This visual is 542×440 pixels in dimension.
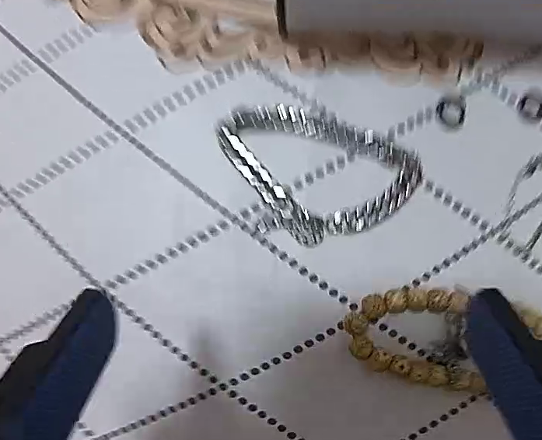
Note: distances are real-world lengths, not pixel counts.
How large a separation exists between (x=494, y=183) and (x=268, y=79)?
0.104 metres

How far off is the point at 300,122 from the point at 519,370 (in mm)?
134

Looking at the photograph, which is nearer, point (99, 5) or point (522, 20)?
point (522, 20)

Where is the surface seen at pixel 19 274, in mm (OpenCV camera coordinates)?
(-110, 27, 189)

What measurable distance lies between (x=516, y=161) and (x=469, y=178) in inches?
0.96

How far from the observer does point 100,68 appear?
19.7 centimetres

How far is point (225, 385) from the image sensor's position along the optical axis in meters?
0.180

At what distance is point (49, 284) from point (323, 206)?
120 millimetres

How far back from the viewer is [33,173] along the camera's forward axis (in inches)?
7.61

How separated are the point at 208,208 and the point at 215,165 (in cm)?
1.8

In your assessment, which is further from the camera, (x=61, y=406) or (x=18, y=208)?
(x=18, y=208)

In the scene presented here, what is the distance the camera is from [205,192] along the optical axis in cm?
18.9

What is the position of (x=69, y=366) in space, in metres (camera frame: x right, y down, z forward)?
(-0.041, 0.031, 0.090)

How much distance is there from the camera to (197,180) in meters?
0.189

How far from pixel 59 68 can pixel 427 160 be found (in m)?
0.169

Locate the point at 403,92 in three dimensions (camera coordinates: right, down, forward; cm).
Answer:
(5.5, -5.2, 18.9)

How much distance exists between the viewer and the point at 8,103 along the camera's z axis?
0.198m

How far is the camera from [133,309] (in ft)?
0.607

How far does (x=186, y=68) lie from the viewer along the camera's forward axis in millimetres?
195

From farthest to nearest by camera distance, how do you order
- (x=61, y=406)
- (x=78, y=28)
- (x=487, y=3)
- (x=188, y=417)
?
(x=78, y=28) → (x=188, y=417) → (x=487, y=3) → (x=61, y=406)

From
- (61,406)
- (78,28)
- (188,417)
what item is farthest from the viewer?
(78,28)

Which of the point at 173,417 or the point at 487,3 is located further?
the point at 173,417

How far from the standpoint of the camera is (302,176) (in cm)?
18.7
